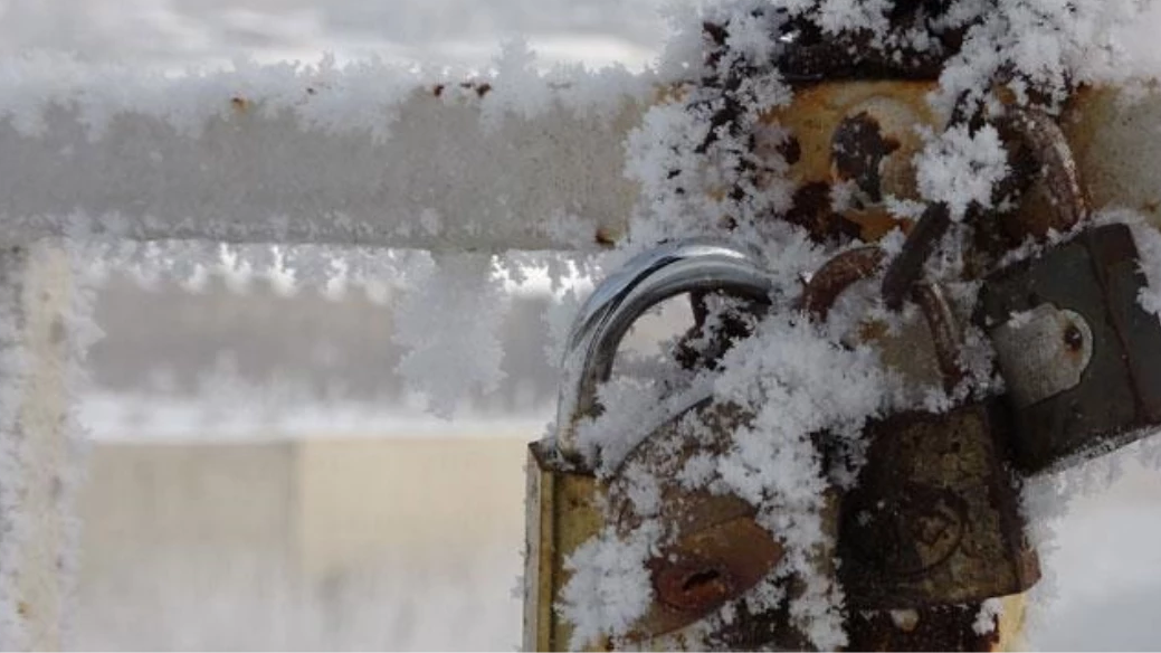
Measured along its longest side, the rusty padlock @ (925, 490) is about 7.5 centimetres.
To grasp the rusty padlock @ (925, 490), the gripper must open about 3.7 centimetres.
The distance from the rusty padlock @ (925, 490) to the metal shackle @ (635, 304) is 7.5 centimetres.
